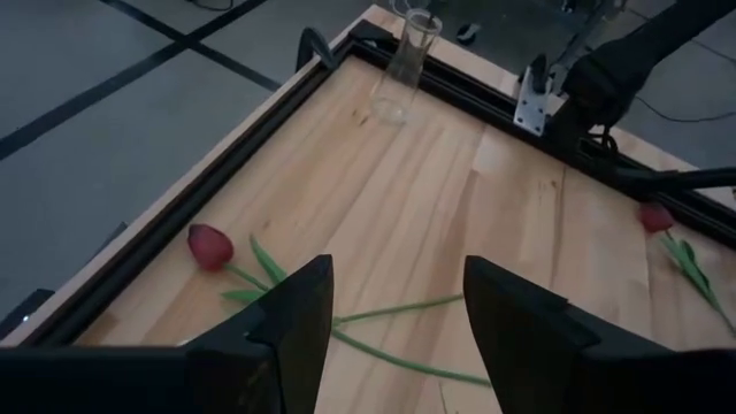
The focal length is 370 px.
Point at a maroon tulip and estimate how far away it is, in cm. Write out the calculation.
Location: (209, 246)
Endpoints: (189, 247), (232, 247)
Size in the image = 232 - 189 = 43 px
True size ~ 3.8 cm
Depth = focal length * true size / size in the image = 370 * 3.8 / 43 = 32.7 cm
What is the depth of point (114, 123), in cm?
143.8
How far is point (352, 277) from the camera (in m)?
0.385
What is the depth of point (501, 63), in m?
2.408
